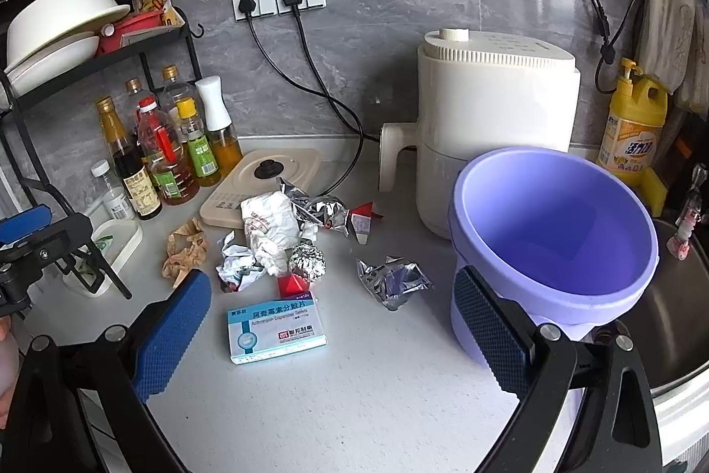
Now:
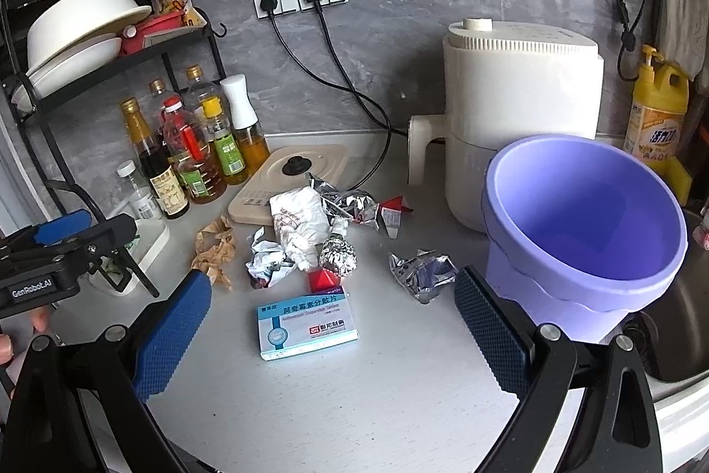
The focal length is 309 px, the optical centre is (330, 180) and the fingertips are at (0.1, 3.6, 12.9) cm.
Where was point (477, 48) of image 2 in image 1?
[452, 59]
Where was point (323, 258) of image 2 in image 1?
[293, 263]
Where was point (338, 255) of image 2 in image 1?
[308, 260]
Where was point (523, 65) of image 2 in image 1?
[497, 78]
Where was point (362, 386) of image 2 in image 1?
[331, 391]
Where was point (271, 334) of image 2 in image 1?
[241, 338]
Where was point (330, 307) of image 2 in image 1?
[299, 312]
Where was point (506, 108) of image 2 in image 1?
[478, 119]
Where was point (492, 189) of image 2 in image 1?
[459, 201]
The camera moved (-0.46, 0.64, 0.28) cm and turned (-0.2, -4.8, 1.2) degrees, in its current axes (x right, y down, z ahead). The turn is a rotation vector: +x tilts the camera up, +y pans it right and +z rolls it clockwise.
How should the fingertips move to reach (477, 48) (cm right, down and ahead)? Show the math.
Match in image 1: (452, 59)
Lens distortion: too large to triangulate
Depth ≈ 26.0 cm
Right of the camera ≈ 14.5 cm
Down from the camera ≈ -13.1 cm
Offset = (right, down, depth) − fingertips = (14.5, -13.1, 26.0) − (0.1, 3.6, 12.9) = (14.4, -16.7, 13.1) cm
Would closing now pinch that exact spot? no
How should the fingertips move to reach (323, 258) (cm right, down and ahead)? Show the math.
Match in image 1: (293, 263)
Lens distortion: small
With the camera's turn undone = (293, 263) rotated by (0.2, 4.8, -1.2) degrees = (321, 262)
Disparity in y = 262 − 258 = 4 px, too small to triangulate
Depth ≈ 37.3 cm
Right of the camera ≈ -0.9 cm
Down from the camera ≈ 9.6 cm
Offset = (right, down, depth) − fingertips = (-0.9, 9.6, 37.3) − (0.1, 3.6, 12.9) = (-1.0, 6.0, 24.4) cm
Would closing now pinch that exact spot? no
